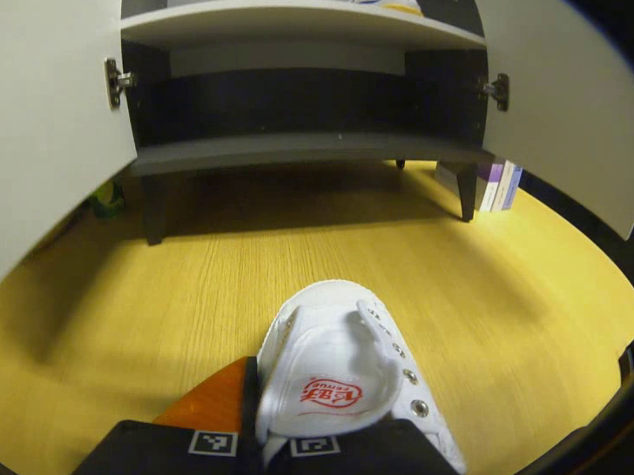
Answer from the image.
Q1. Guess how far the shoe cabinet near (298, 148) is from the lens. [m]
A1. 0.279 meters

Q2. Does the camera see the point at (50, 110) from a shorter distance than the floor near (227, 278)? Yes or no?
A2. Yes

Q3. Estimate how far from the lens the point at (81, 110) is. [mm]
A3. 138 millimeters

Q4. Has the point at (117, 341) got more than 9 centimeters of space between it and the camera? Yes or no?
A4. Yes

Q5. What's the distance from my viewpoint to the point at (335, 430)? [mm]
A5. 79 millimeters

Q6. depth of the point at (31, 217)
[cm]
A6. 10.1 centimeters

